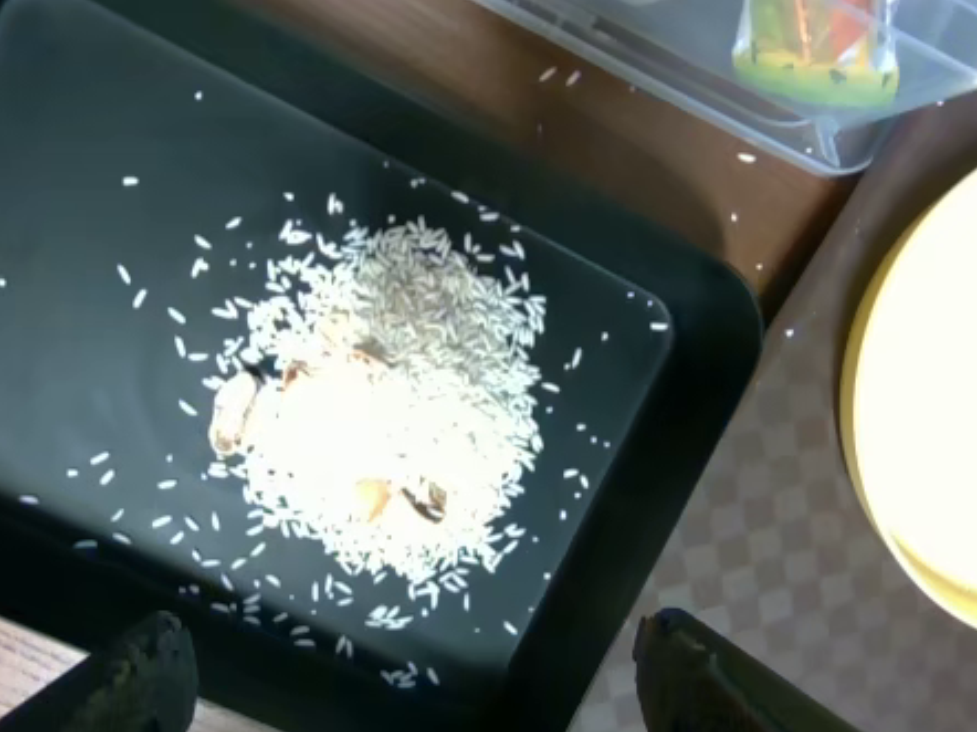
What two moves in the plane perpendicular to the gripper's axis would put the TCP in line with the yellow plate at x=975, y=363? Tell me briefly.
It's 211 millimetres to the right and 34 millimetres down.

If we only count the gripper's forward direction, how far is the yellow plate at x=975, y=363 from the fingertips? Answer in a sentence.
Depth-wise, along the approach, the yellow plate at x=975, y=363 lies in front of the fingers by 173 millimetres.

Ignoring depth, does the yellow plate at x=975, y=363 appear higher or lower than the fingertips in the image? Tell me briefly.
In the image, the yellow plate at x=975, y=363 appears higher than the fingertips.

